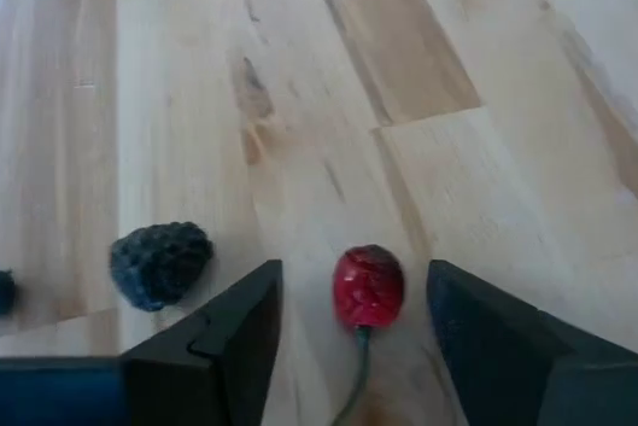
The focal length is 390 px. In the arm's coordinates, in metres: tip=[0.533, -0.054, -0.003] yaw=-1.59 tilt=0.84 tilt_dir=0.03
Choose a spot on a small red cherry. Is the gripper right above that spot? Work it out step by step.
Small red cherry: at (368, 285)
Going straight down, the gripper lands at: (363, 280)
Error right in the picture: about 0.001 m
Error up in the picture: about -0.005 m
Picture right, in the arm's axes = (cos(yaw), sin(yaw)) = (cos(-1.59), sin(-1.59)) = (-0.019, -1.000)
Picture up, in the arm's axes = (-sin(yaw), cos(yaw)) = (1.000, -0.019)
Move = error right * picture right + error up * picture up = 0.001 * (-0.019, -1.000) + (-0.005) * (1.000, -0.019) = (-0.005, -0.001) m
Goal = tip + move = (0.533, -0.054) + (-0.005, -0.001) = (0.528, -0.055) m
Length of the move = sqrt((-0.005)^2 + (-0.001)^2) = 0.005 m
Lined up (within 0.02 m)? 0.005 < 0.02, so yes
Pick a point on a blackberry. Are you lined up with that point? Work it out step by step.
Blackberry: at (161, 263)
Going straight down, the gripper lands at: (363, 280)
Error right in the picture: about -0.052 m
Error up in the picture: about 0.001 m
Picture right, in the arm's axes = (cos(yaw), sin(yaw)) = (cos(-1.59), sin(-1.59)) = (-0.019, -1.000)
Picture up, in the arm's axes = (-sin(yaw), cos(yaw)) = (1.000, -0.019)
Move = error right * picture right + error up * picture up = -0.052 * (-0.019, -1.000) + 0.001 * (1.000, -0.019) = (0.002, 0.052) m
Goal = tip + move = (0.533, -0.054) + (0.002, 0.052) = (0.535, -0.002) m
Length of the move = sqrt(0.002^2 + 0.052^2) = 0.052 m
Lined up (within 0.02 m)? 0.052 >= 0.02, so no
